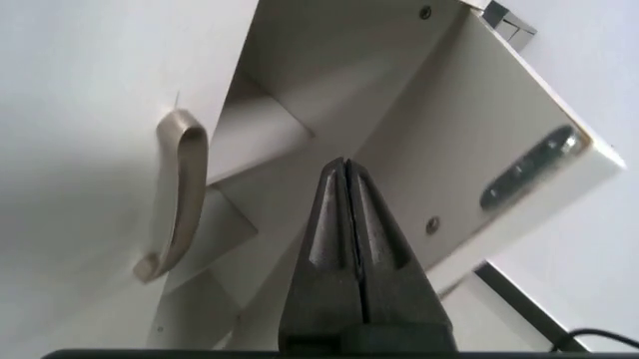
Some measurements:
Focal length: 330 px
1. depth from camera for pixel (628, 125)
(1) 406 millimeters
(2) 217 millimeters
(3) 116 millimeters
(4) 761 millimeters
(4) 761 millimeters
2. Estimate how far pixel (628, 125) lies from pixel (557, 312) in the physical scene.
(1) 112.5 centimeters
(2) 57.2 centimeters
(2) 57.2 centimeters
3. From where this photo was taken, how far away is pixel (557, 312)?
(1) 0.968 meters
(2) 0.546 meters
(1) 0.968 meters
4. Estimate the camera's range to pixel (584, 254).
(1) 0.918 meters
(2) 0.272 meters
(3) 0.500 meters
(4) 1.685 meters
(1) 0.918 meters
